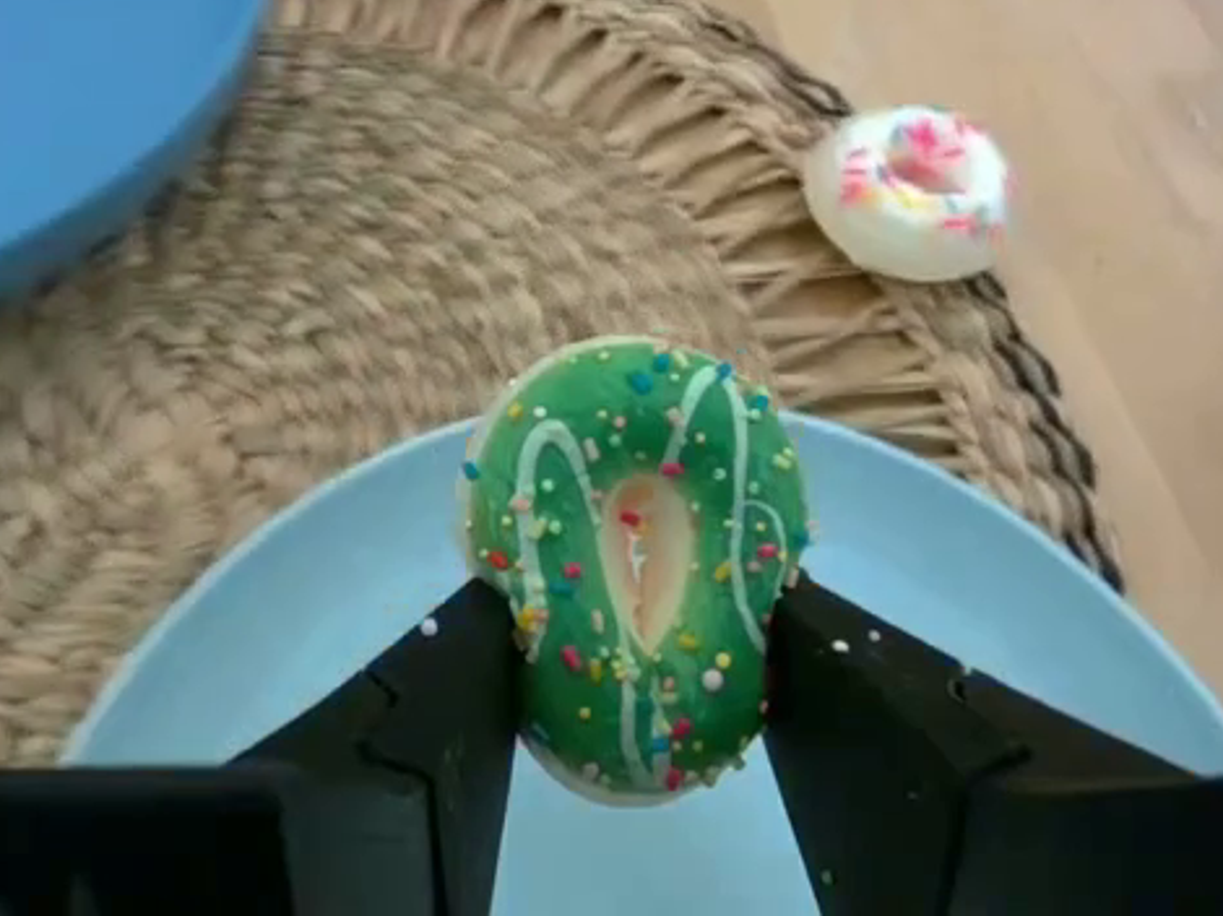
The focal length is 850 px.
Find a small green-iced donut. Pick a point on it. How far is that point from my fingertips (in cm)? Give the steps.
Where the fingertips would meet: pixel (639, 601), depth: about 10.9 cm
Small green-iced donut: pixel (633, 482), depth: about 9.2 cm
Forward = object depth - fingertip depth = 9.2 - 10.9 = -1.7 cm
Right of the fingertips: about -0.2 cm
Down from the fingertips: about -1.6 cm
Distance = sqrt(forward^2 + right^2 + down^2) = sqrt((-1.7)^2 + (-0.2)^2 + (-1.6)^2) = 2.3 cm
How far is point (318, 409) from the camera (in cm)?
17.0
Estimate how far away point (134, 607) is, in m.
0.148
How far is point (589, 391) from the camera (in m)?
0.092
